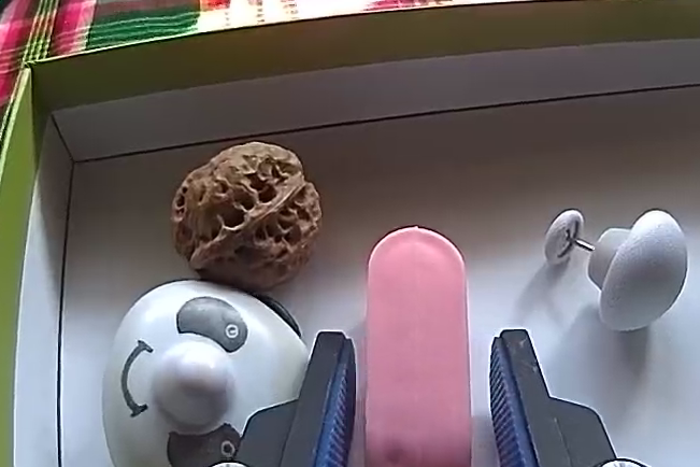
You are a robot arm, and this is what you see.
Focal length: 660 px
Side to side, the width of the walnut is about 2.9 cm.
